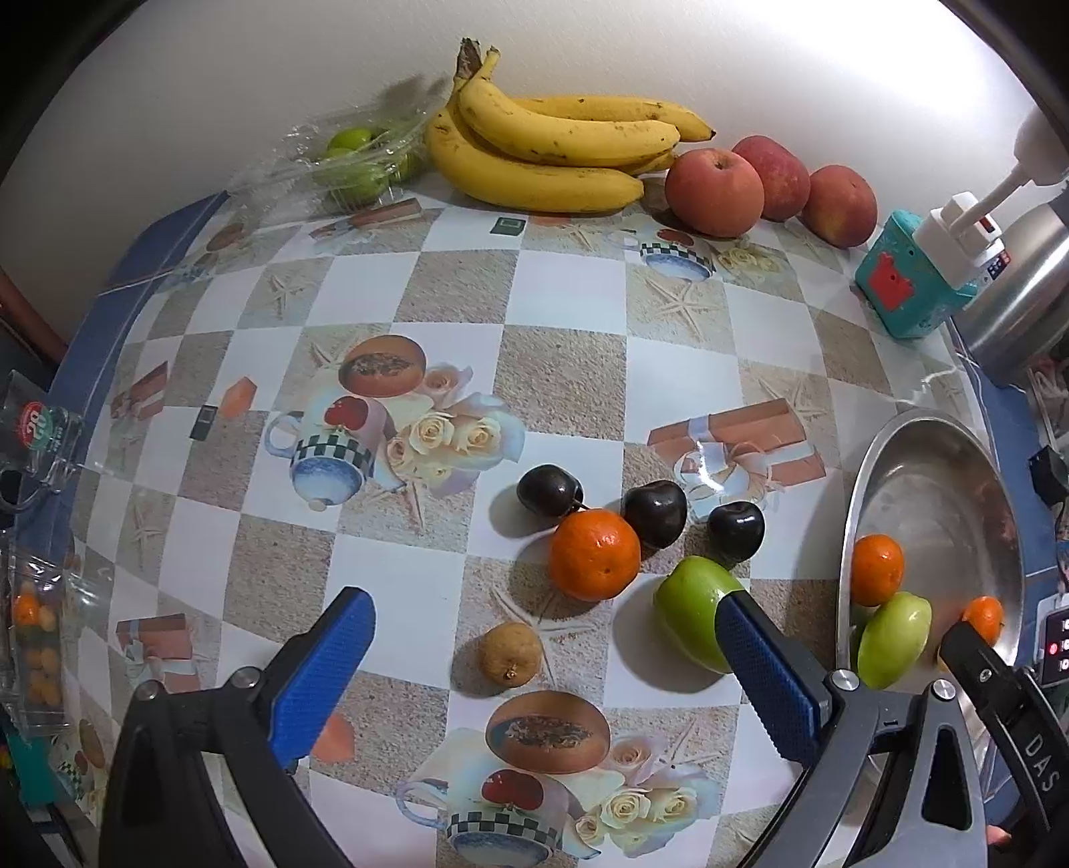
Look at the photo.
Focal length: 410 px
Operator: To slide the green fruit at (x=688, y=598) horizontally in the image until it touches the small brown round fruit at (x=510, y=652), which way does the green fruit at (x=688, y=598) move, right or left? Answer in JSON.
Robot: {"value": "left"}
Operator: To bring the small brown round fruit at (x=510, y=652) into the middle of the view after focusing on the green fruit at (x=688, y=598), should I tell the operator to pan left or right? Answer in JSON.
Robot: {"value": "left"}
